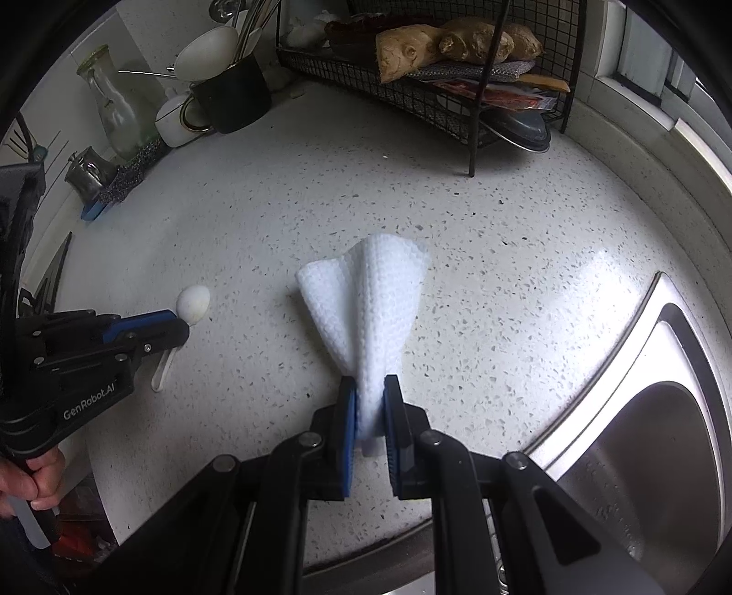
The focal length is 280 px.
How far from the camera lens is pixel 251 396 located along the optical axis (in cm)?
14.8

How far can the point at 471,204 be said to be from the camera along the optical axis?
0.548 feet

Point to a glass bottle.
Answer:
(115, 110)

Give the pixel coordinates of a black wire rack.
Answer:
[446, 97]

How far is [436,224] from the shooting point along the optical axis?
6.48 inches

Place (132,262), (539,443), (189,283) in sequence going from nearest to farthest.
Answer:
(539,443) < (189,283) < (132,262)

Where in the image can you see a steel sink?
(641, 440)

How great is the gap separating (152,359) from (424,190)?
9.51 inches

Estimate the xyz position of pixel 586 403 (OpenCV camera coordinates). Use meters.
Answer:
(0.119, 0.048, 0.110)

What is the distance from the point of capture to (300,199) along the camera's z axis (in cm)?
19.5

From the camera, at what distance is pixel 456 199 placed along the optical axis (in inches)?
6.71

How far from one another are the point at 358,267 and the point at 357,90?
0.26 meters

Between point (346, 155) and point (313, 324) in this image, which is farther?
point (346, 155)

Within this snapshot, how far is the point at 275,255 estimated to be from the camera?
17.9 cm

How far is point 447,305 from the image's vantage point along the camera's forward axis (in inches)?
5.74

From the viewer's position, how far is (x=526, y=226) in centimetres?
15.5

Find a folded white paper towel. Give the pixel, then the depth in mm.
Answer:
(366, 302), 128 mm

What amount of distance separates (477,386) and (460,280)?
5.9 cm

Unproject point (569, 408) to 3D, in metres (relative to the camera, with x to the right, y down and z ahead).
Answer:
(0.109, 0.050, 0.115)

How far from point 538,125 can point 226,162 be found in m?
0.30
